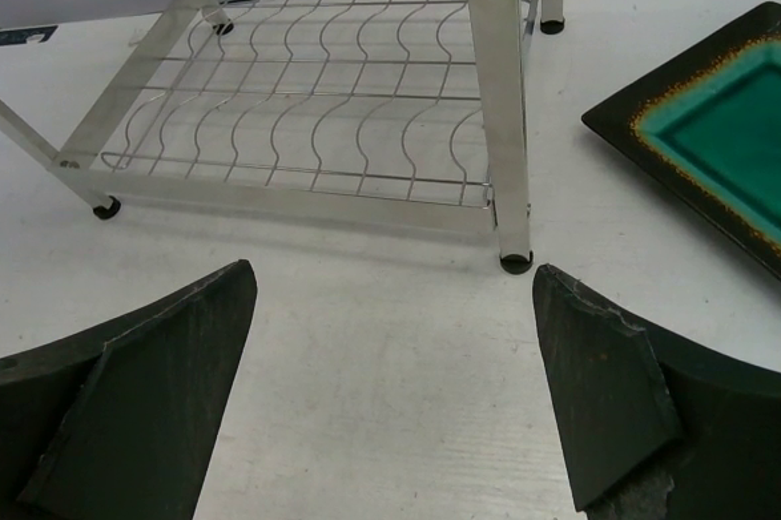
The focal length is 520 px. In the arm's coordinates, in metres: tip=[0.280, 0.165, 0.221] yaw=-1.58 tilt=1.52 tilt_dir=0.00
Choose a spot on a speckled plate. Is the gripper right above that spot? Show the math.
Speckled plate: pixel (731, 124)
Where the gripper would land: (479, 444)
Error right in the image ≈ 0.206 m
Error up in the image ≈ 0.214 m
Image right, in the arm's axes = (cos(yaw), sin(yaw)) = (cos(-1.58), sin(-1.58)) = (-0.009, -1.000)
Image up, in the arm's axes = (-sin(yaw), cos(yaw)) = (1.000, -0.009)
Move = error right × image right + error up × image up = 0.206 × (-0.009, -1.000) + 0.214 × (1.000, -0.009) = (0.212, -0.208) m
Target = tip + move = (0.280, 0.165) + (0.212, -0.208) = (0.492, -0.043) m
Length of the move = √(0.212² + (-0.208)²) = 0.297 m
Lined up (within 0.02 m)? 0.297 ≥ 0.02, so no
